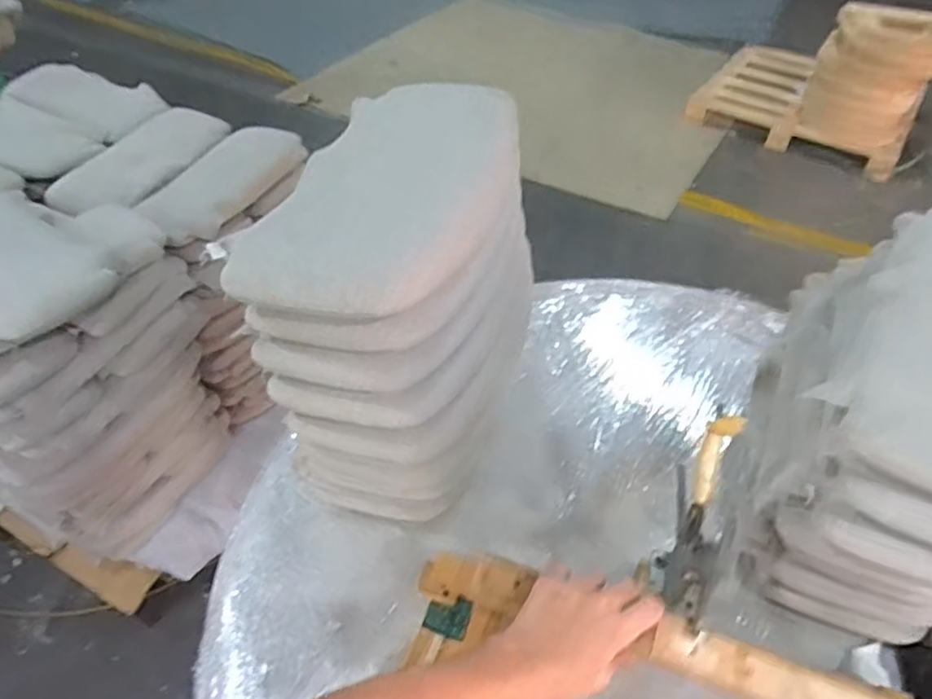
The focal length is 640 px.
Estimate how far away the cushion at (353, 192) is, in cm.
67.6
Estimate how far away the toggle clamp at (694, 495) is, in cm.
62.2
